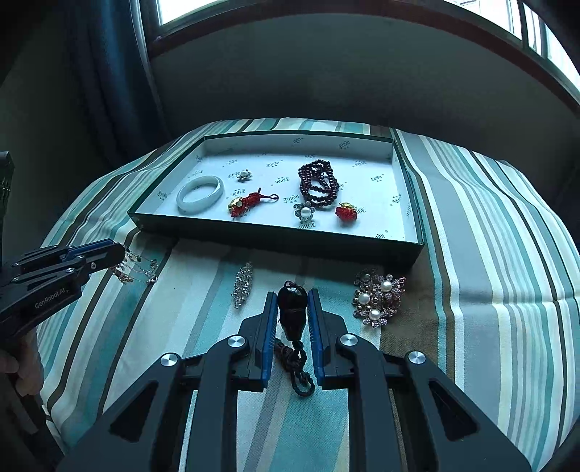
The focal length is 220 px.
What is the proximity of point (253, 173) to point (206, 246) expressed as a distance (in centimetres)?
13.8

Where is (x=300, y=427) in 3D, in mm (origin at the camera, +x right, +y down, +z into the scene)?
(5, 124, 112)

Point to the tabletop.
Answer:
(489, 254)

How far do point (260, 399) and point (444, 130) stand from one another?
865 millimetres

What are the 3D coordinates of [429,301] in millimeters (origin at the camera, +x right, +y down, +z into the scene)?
(118, 50, 161)

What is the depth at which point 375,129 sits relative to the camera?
17.16 inches

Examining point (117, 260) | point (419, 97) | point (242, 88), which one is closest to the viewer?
point (117, 260)

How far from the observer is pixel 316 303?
0.103 m

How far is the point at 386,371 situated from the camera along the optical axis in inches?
2.46

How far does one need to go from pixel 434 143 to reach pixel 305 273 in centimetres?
45.0

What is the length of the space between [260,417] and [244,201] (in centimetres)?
21.4

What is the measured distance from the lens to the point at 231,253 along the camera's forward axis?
0.705ft

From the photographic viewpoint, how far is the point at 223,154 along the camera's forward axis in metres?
0.362

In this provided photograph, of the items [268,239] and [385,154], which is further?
[385,154]

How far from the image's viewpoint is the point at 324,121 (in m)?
0.460

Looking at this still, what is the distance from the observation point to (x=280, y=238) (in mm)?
192

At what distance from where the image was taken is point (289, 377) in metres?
0.138

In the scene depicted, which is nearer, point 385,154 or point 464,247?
point 464,247
